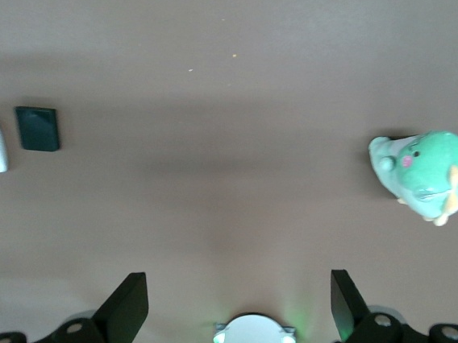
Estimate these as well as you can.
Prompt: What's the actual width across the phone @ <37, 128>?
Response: 7.5 cm.

